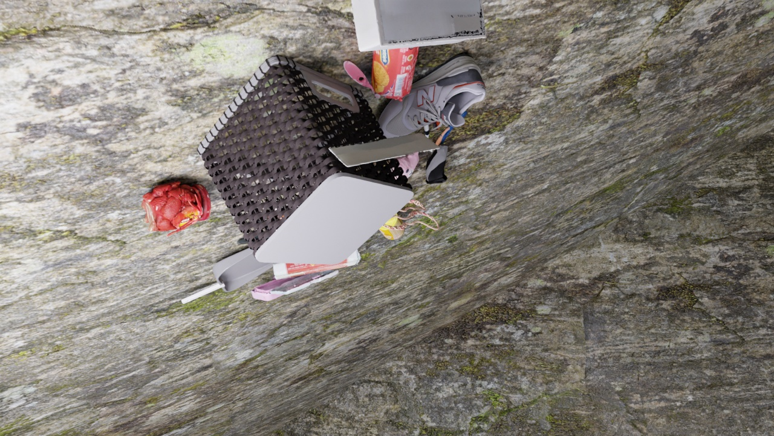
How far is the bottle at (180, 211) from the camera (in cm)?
100.9
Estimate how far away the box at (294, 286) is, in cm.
147.5
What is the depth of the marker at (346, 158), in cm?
119.7
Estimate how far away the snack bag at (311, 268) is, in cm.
145.3
